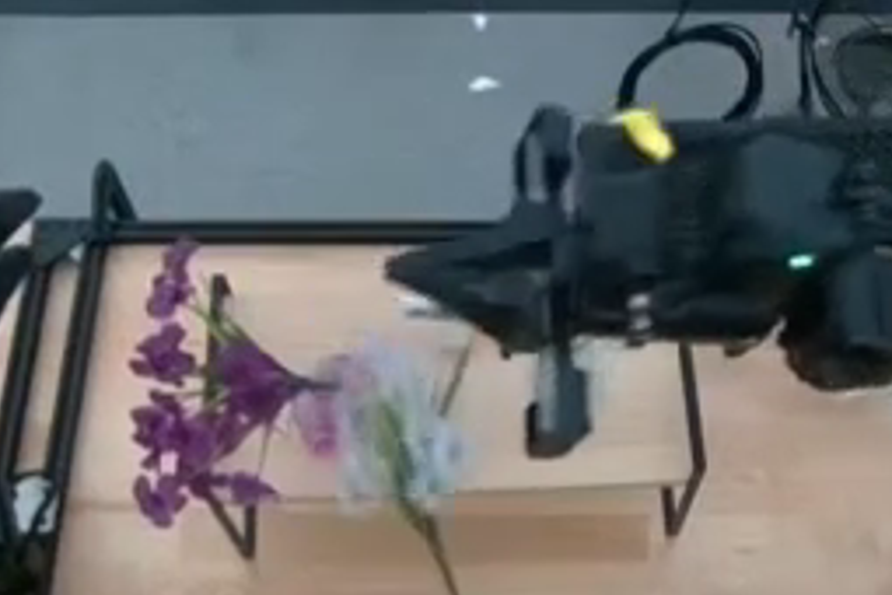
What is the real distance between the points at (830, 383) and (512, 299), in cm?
18.6
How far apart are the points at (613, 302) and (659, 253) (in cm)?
5.0
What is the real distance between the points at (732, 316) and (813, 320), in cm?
4.0
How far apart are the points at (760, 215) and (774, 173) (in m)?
0.020
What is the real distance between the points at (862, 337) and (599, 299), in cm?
14.5
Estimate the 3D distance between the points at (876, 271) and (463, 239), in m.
0.222
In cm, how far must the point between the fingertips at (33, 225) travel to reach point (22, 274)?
2.7
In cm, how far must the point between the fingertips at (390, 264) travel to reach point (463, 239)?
3.8
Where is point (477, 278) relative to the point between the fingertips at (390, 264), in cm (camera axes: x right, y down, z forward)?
4.2, 0.7, -0.2
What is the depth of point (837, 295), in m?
0.553
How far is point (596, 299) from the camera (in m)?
0.535
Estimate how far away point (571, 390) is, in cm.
51.3
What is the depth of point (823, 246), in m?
0.497
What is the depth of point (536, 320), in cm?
52.5
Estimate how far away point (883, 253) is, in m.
0.595
